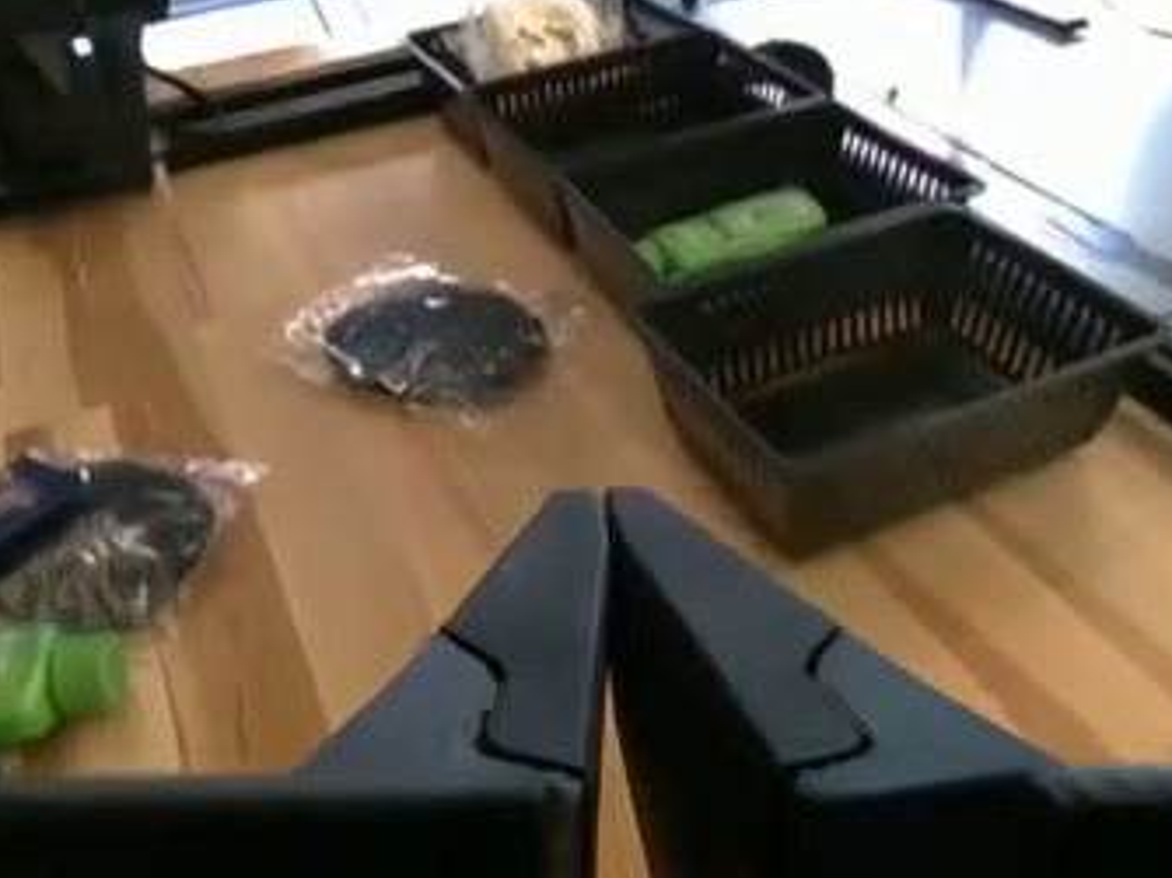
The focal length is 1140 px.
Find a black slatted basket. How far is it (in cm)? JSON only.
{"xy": [893, 365], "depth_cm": 46.2}
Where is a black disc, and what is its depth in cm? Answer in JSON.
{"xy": [435, 344], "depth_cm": 49.3}
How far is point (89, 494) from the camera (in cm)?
41.7
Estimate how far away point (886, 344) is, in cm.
46.9
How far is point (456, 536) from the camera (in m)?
0.40
